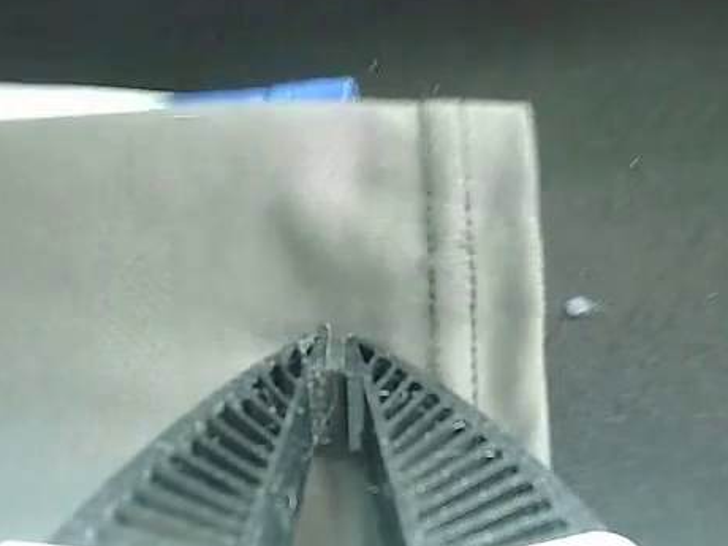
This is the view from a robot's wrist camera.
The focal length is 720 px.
- depth of the surface at (627, 100): 250 millimetres
- distance the surface at (580, 250) to the surface at (497, 40): 78 millimetres
- the surface at (649, 144) range from camera: 248 millimetres
- estimated depth of the surface at (578, 176): 238 millimetres
